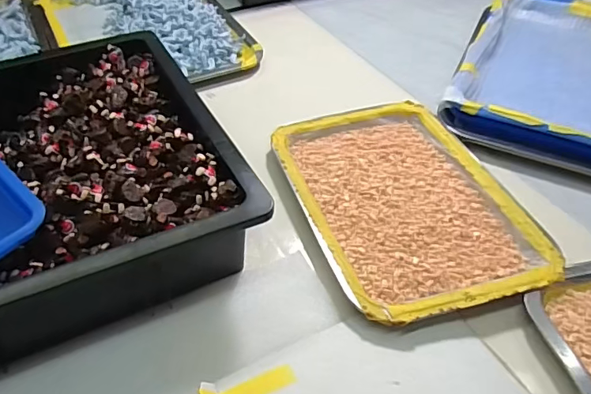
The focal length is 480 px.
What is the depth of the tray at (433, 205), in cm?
46.9
